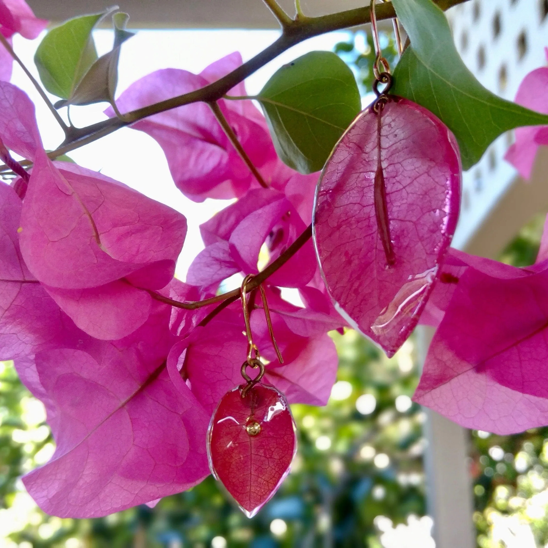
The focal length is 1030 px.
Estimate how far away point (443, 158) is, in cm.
18.0
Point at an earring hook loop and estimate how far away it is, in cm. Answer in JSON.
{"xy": [250, 343], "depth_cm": 21.7}
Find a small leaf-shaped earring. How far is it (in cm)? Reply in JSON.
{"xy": [252, 429], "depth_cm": 20.7}
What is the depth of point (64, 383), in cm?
21.5
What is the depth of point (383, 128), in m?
0.189
